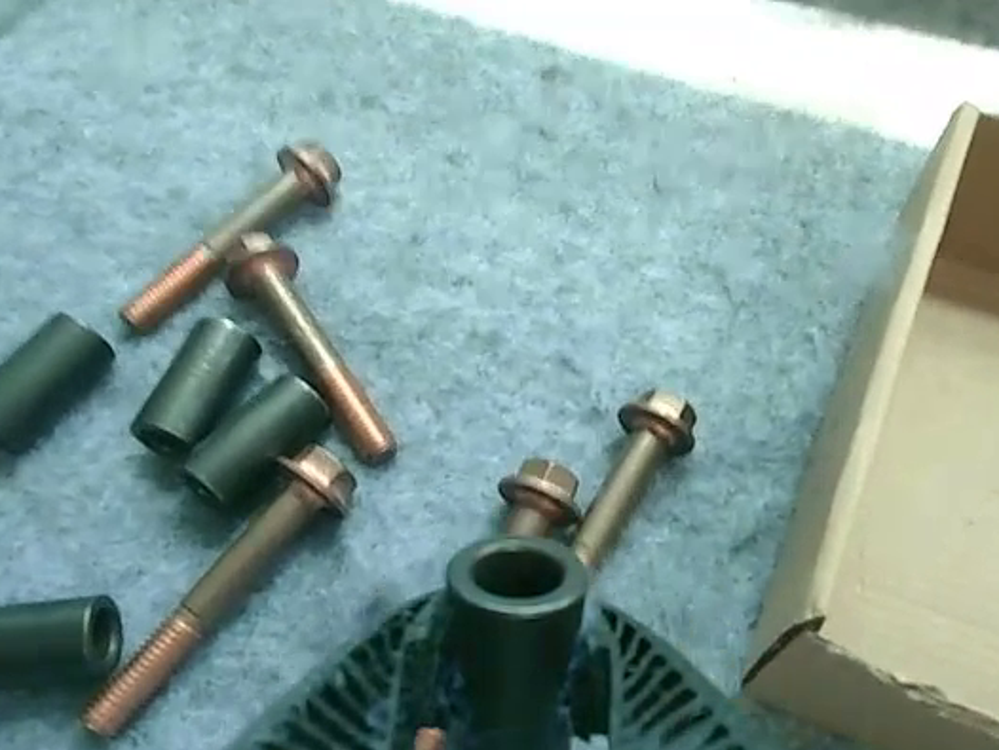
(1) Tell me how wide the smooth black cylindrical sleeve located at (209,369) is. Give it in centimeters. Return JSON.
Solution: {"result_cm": 1.7}
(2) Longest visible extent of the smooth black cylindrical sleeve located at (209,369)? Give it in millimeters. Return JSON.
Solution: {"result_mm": 36}
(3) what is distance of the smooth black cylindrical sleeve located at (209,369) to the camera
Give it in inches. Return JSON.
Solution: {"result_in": 8.3}
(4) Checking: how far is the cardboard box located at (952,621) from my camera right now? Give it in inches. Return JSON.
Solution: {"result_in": 7.8}
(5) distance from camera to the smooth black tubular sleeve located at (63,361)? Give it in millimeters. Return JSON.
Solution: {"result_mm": 211}
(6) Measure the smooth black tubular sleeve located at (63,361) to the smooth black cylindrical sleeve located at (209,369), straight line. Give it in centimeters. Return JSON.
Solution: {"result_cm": 3.6}
